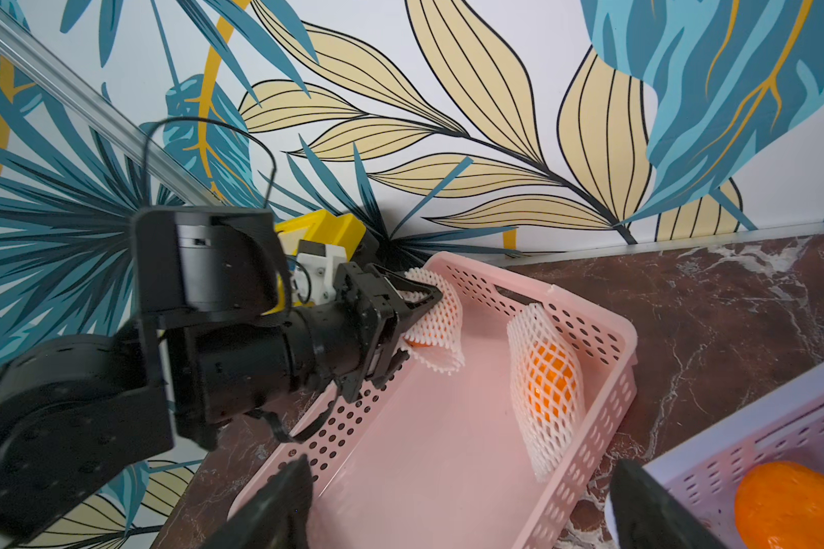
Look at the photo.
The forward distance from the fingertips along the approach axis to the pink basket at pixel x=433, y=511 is 5.4 inches.
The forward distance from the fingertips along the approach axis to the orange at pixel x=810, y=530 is 1.8 inches.
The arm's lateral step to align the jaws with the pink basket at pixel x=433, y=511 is 0.9 inches left.
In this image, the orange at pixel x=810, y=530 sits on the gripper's right.
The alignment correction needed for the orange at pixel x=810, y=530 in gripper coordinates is 7.3 inches right and 4.0 inches down.
